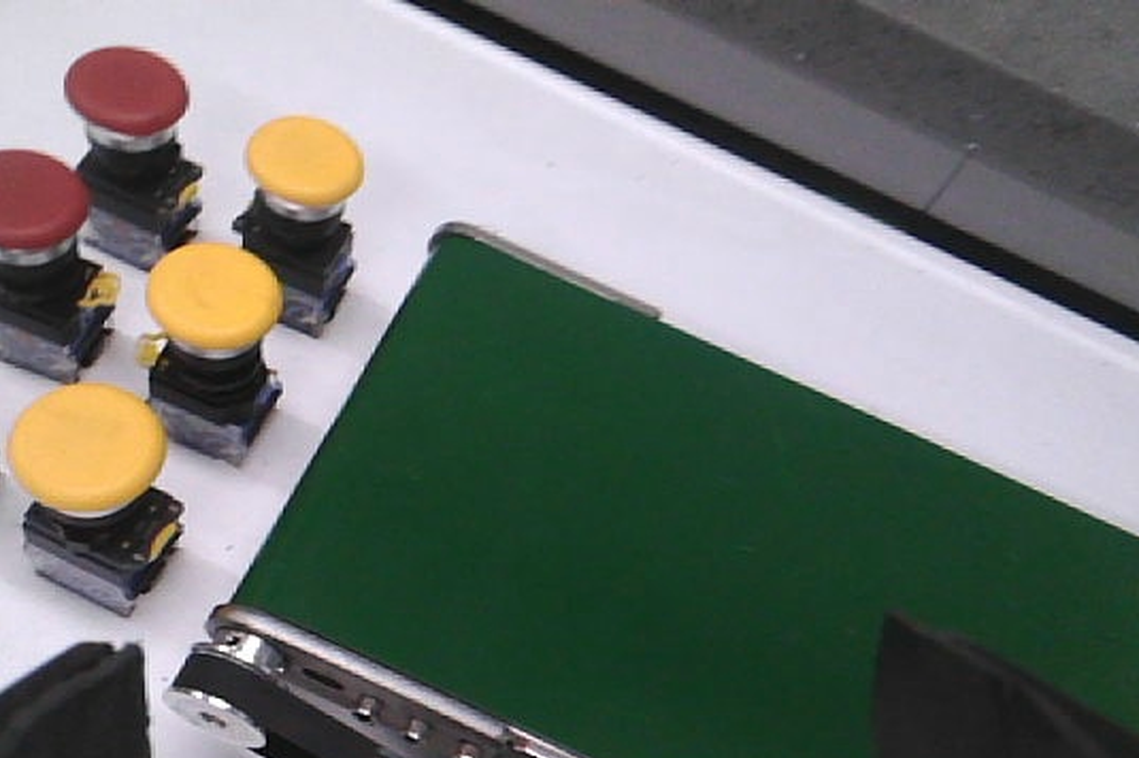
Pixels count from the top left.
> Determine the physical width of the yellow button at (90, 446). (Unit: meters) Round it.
0.04 meters
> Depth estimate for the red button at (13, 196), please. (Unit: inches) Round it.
12 inches
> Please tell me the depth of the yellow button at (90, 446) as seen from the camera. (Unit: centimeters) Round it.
27 centimeters
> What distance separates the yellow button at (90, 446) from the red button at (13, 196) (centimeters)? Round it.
9 centimeters
